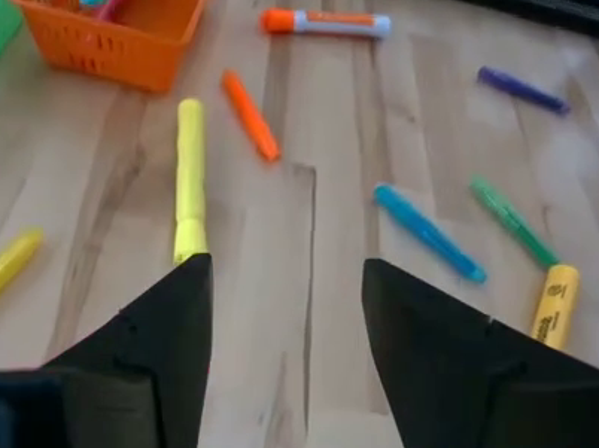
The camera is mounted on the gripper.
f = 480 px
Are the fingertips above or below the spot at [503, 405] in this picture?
above
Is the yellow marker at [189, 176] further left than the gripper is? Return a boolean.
true
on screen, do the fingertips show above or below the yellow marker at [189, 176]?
below
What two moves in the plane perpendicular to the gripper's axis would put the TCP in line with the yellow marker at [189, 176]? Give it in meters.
left: 0.047; down: 0.033
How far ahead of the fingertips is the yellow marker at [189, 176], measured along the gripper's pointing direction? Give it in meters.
0.178
